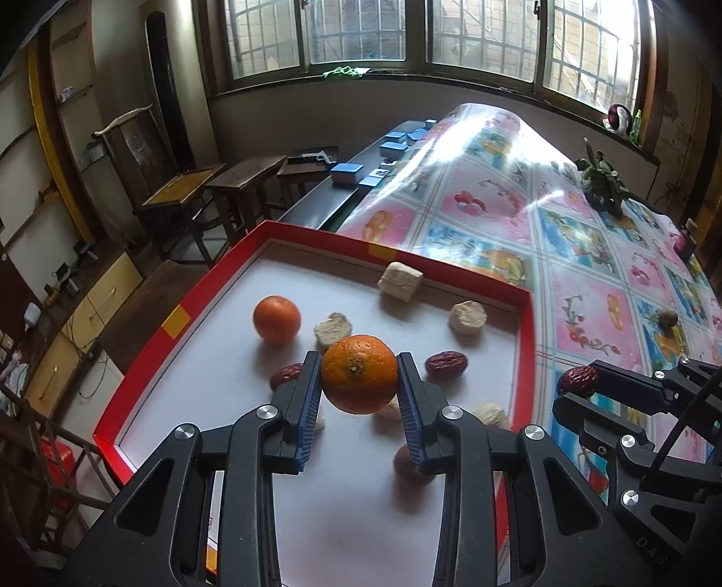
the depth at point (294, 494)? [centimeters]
12.8
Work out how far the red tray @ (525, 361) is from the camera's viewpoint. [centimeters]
16.9
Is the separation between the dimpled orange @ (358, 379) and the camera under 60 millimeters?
no
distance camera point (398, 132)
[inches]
19.4
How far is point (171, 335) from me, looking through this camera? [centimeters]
18.5
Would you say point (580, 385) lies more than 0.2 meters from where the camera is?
no
